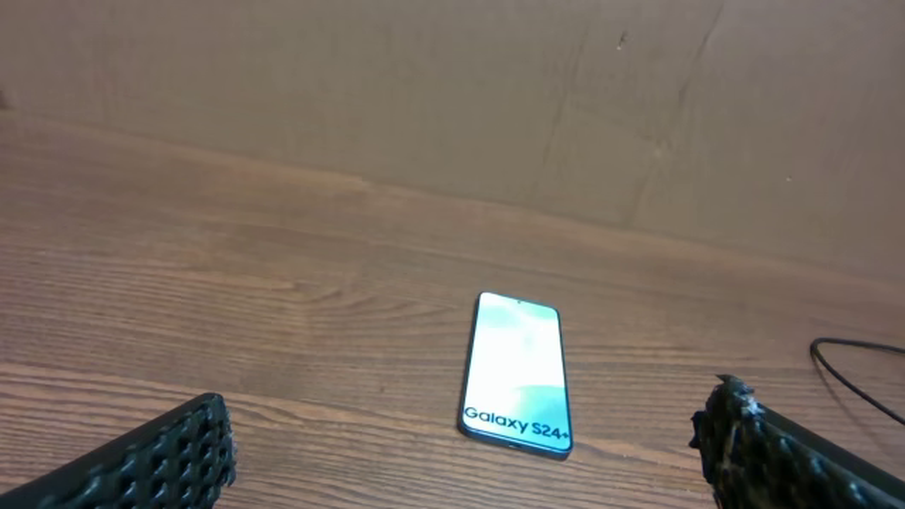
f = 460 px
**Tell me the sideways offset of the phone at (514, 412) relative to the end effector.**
right: 4.0 cm

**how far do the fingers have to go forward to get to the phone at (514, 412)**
approximately 15.5 cm

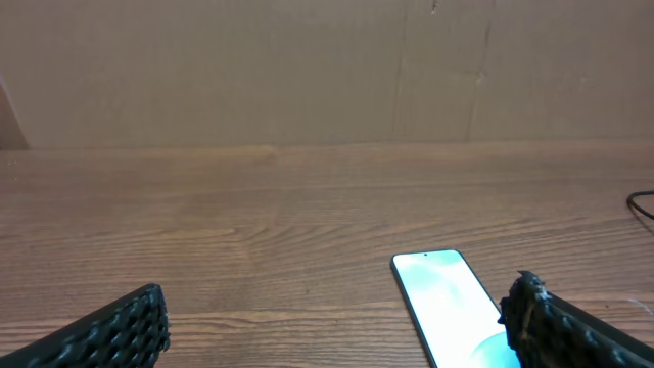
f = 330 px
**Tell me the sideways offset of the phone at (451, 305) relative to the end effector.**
right: 11.1 cm

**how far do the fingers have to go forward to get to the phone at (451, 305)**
approximately 14.8 cm

